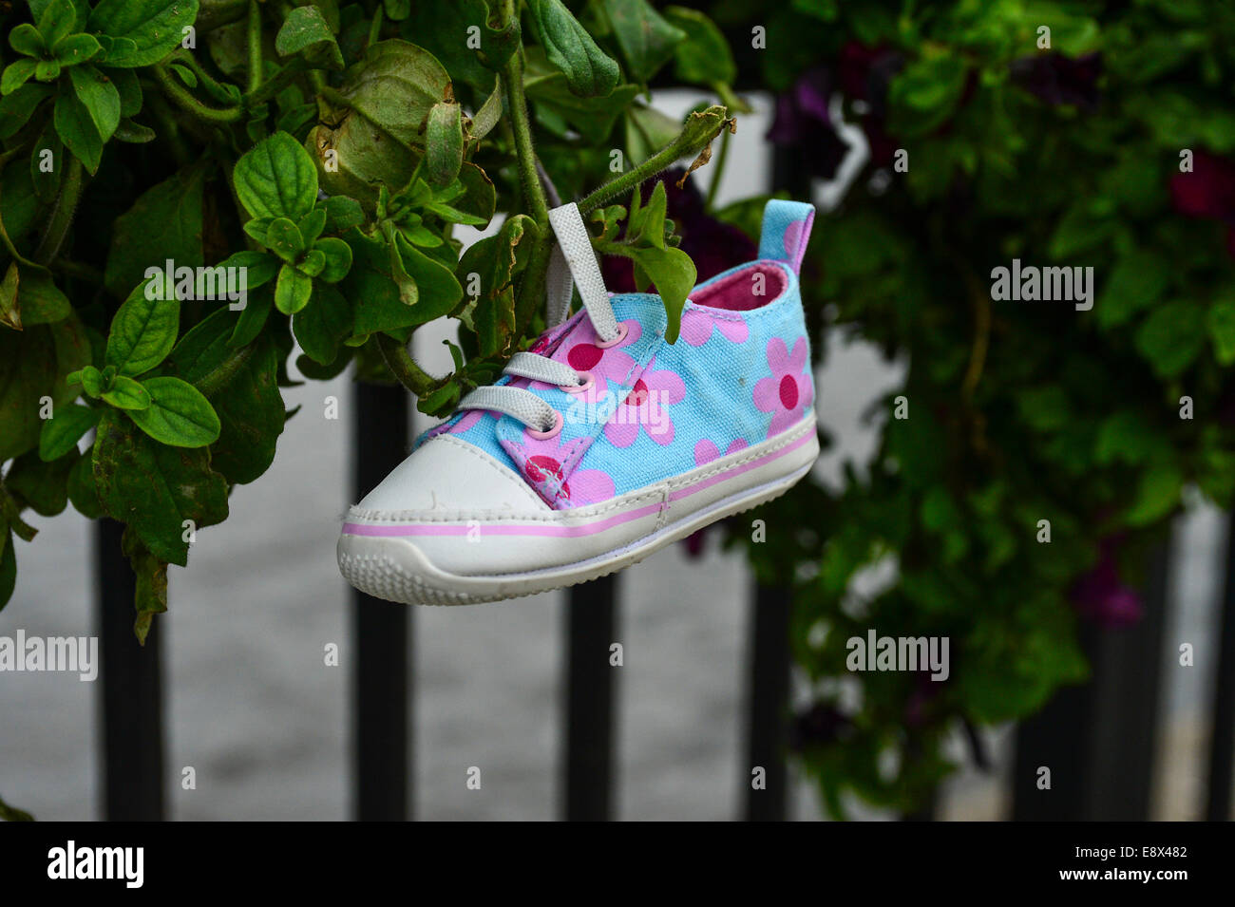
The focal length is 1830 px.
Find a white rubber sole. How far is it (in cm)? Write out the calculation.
Pixel: (445, 586)
Edges: (356, 586), (807, 471)
Span in pixels = √((807 - 356)² + (586 - 471)²) = 465 px
True span ≈ 10.5 cm
Distance = focal length · true span / span in pixels = 1830 · 10.5 / 465 = 41.3 cm
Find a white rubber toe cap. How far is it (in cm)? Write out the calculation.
Pixel: (452, 483)
Edges: (373, 489), (548, 506)
Span in pixels = √((548 - 373)² + (506 - 489)²) = 176 px
True span ≈ 4.0 cm
Distance = focal length · true span / span in pixels = 1830 · 4.0 / 176 = 41.6 cm
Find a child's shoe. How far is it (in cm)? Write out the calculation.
Pixel: (601, 435)
Edges: (357, 586), (802, 312)
Span in pixels = √((802 - 357)² + (586 - 312)²) = 523 px
True span ≈ 12.4 cm
Distance = focal length · true span / span in pixels = 1830 · 12.4 / 523 = 43.4 cm
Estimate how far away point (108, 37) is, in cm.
40.9
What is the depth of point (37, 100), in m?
0.42
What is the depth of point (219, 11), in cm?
43.0
